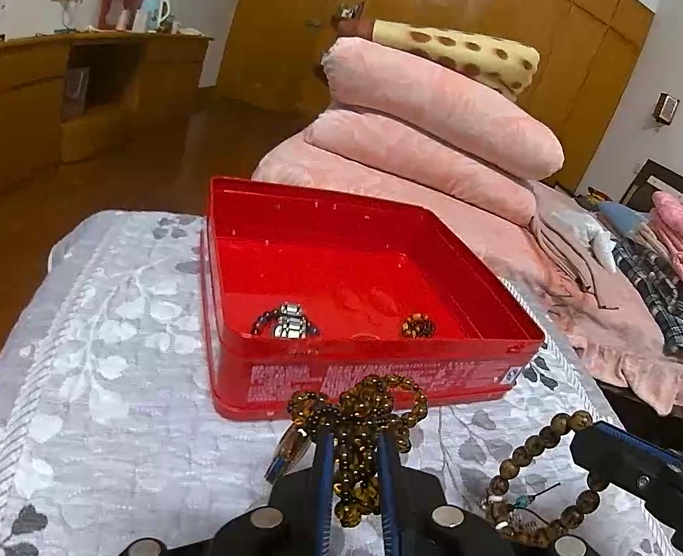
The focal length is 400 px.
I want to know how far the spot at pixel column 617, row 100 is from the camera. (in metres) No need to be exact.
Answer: 2.69 m
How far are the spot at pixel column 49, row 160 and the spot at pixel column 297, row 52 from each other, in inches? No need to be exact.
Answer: 105 in
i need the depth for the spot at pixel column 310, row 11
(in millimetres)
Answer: 3107 mm
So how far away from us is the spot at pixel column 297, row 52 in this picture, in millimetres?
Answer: 3316 mm
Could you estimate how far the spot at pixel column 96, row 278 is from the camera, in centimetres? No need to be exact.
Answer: 29 cm
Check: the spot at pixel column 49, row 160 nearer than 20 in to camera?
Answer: no
